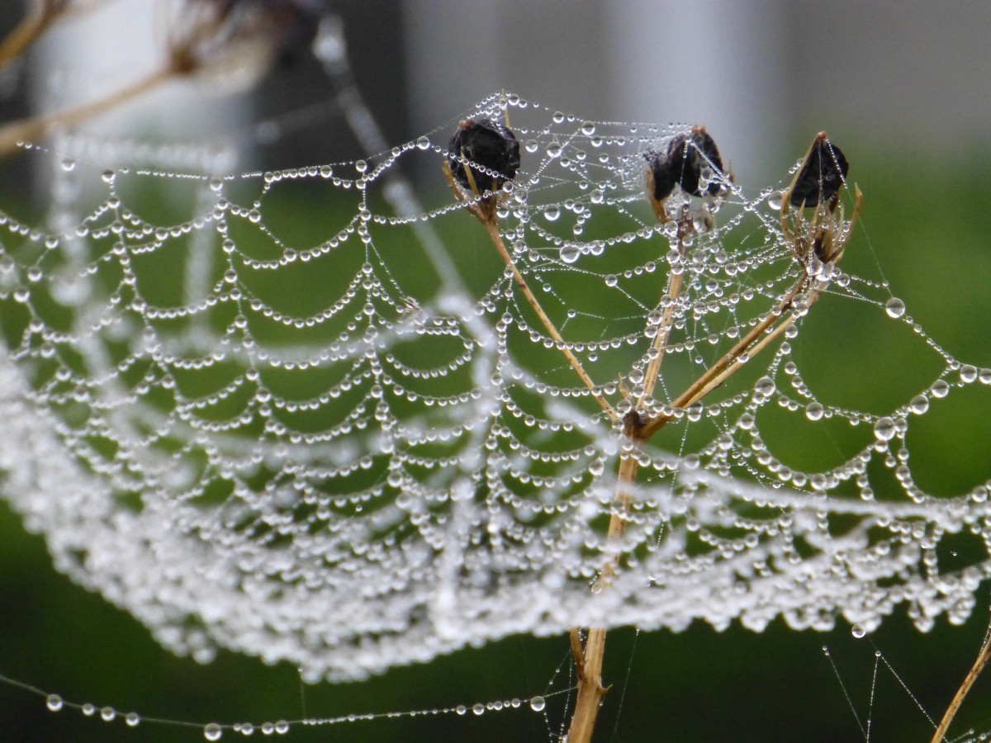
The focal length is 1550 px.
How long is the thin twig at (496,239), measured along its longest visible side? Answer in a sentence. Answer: At full length, the thin twig at (496,239) measures close to 31 mm.
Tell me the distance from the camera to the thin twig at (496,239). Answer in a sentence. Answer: The distance between the camera and the thin twig at (496,239) comes out to 155 mm.
